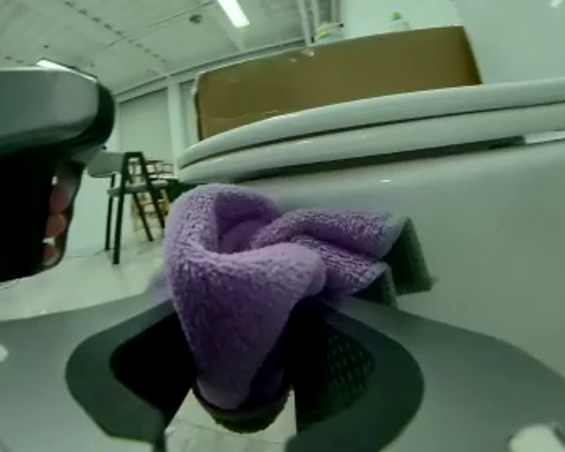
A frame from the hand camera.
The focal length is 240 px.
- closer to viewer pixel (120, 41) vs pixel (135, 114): pixel (120, 41)
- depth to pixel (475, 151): 3.3 inches
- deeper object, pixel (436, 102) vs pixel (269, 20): pixel (269, 20)
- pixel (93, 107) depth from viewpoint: 2.4 inches
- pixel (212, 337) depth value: 3.3 inches
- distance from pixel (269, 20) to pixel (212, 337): 173.9 inches
